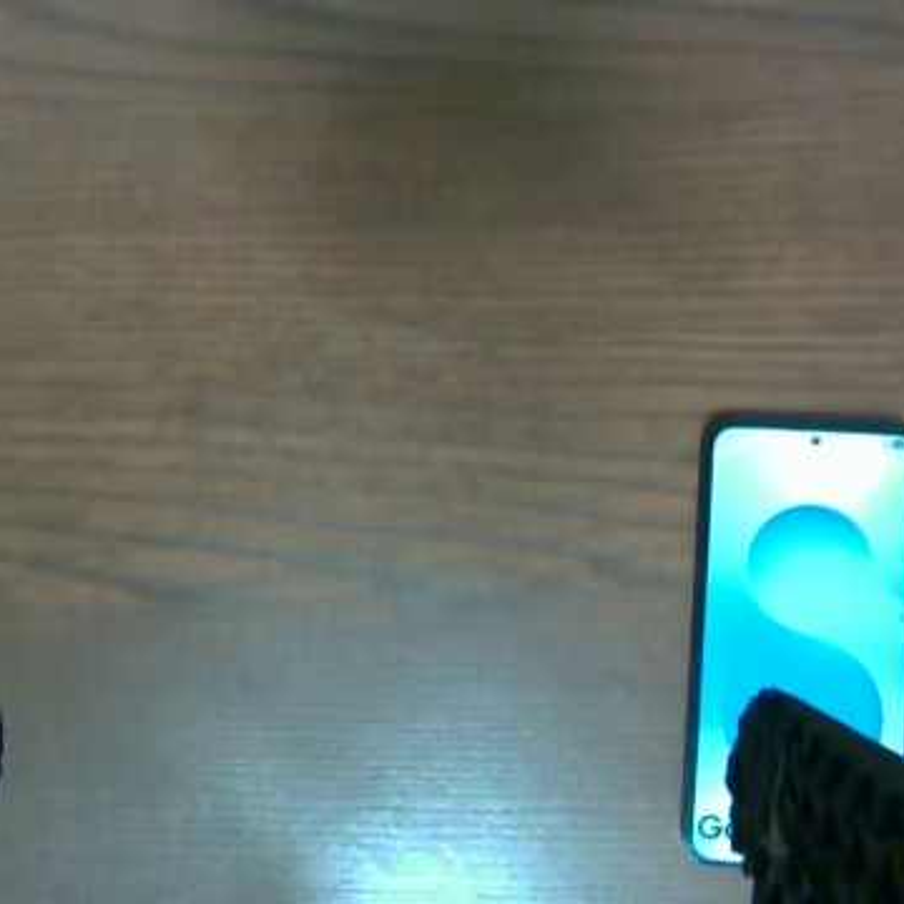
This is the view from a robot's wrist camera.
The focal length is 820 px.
side-to-side offset of the phone from fingertips
(A) right: 6.2 in
(B) left: 6.2 in
Answer: A
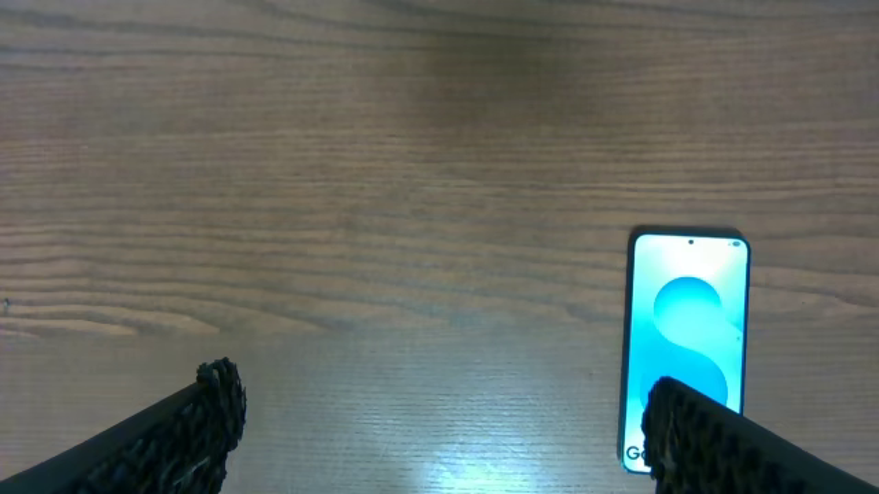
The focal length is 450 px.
side-to-side offset of the phone from fingertips
(A) right: 6.2 in
(B) left: 6.2 in
Answer: A
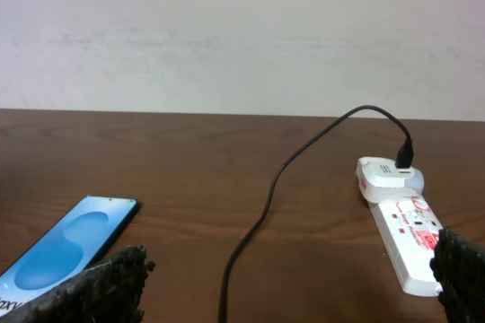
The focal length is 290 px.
side-to-side offset of the phone from fingertips
(A) left: 8.3 in
(B) right: 8.3 in
Answer: A
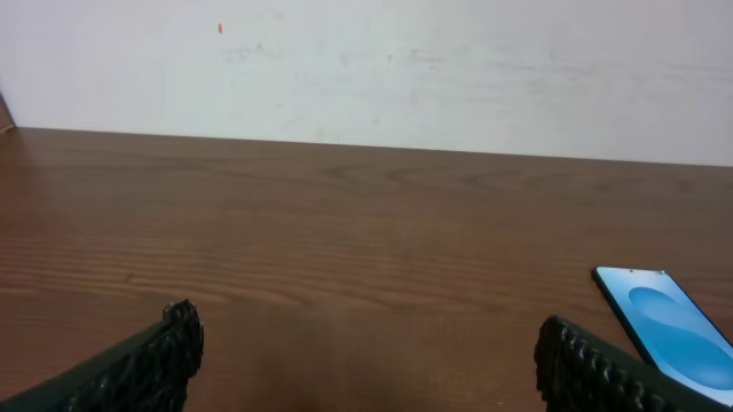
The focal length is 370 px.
side-to-side offset of the phone from fingertips
(A) right: 10.0 in
(B) left: 10.0 in
Answer: A
